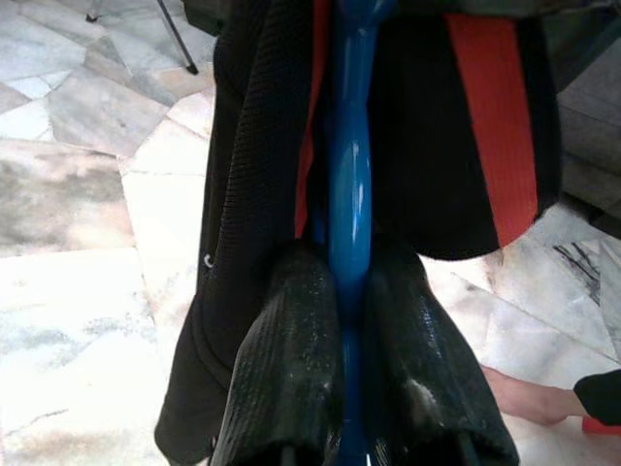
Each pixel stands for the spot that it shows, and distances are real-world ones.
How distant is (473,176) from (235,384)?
0.069 m

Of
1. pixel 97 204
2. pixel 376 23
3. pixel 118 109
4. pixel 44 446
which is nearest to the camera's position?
pixel 376 23

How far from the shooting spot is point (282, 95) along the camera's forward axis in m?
0.078

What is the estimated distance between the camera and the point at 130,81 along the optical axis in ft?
3.872

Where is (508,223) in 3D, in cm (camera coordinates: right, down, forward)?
(4.7, -0.2, 9.4)

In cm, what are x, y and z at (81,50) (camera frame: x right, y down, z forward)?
(-72.3, -56.1, 120.3)

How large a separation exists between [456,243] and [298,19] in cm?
6.6

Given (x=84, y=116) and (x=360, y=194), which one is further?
(x=84, y=116)

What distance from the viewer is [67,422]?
0.700m

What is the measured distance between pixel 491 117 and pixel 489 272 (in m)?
1.166

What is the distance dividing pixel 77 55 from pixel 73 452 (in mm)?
1096

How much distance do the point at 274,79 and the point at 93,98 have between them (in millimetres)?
1256

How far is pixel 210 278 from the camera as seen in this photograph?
0.361 feet

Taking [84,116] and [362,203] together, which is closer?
[362,203]

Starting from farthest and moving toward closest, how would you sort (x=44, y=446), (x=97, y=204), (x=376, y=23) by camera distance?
(x=97, y=204) > (x=44, y=446) > (x=376, y=23)

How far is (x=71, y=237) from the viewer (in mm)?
881

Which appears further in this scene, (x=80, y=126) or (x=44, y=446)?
(x=80, y=126)

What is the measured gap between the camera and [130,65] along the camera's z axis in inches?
47.88

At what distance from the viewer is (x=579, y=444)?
918 millimetres

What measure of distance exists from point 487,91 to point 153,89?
1.284 meters

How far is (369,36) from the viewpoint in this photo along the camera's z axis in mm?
75

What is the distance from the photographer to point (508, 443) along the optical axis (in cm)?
5.7

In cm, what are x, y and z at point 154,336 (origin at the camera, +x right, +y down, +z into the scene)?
(-33.3, 21.6, 81.1)
